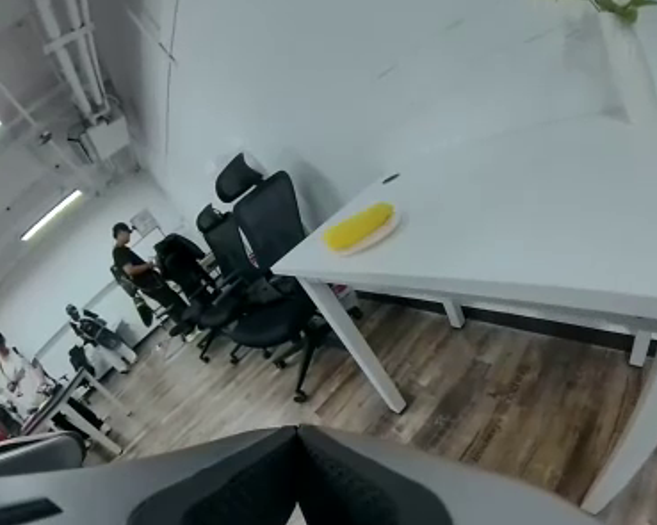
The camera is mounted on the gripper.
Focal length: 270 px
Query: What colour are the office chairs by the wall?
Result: The office chairs by the wall are black.
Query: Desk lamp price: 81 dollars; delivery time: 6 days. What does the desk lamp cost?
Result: The desk lamp costs 81 dollars.
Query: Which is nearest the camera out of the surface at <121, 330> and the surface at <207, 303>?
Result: surface at <207, 303>
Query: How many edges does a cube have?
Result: Twelve edges.
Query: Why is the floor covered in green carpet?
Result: It isn't; it's brown wood-look flooring.
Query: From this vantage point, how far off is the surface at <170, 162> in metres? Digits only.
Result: 3.27
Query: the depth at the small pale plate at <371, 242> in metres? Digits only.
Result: 0.52
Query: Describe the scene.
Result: This is a tilted view of an office-like room with a white table holding a yellow item on a pale dish. Black office chairs stand along the wall, and several people are in the background. Part of a gripper shows at the bottom edge.
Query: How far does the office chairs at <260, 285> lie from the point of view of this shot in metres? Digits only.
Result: 1.49
